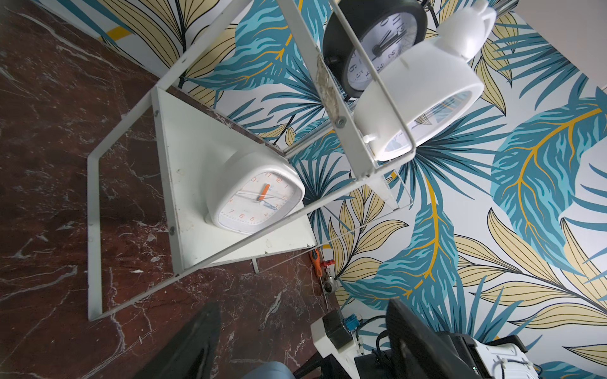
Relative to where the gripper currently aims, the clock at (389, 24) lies 76 mm right and 125 mm up.
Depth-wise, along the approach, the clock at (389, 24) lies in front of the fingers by 165 mm.
